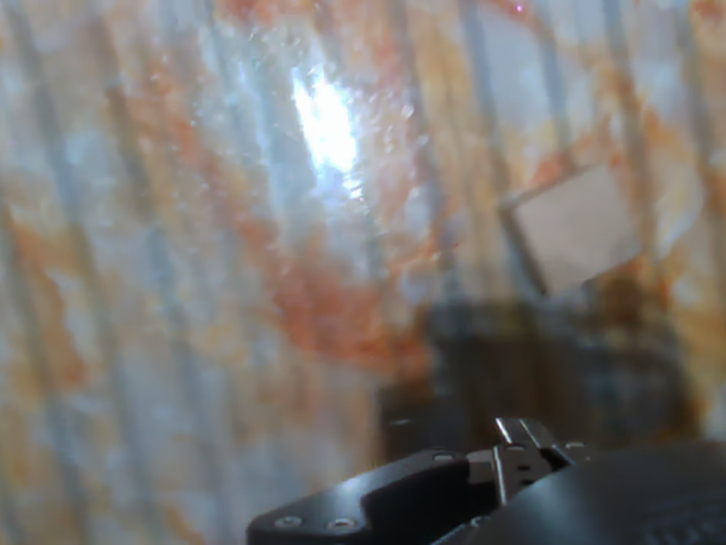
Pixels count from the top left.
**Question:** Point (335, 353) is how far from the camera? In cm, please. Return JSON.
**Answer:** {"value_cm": 45.8}

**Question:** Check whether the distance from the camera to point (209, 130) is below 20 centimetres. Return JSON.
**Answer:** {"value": false}

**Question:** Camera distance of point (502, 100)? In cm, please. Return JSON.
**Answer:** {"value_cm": 44.0}

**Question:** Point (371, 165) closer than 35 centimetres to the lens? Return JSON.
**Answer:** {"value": false}

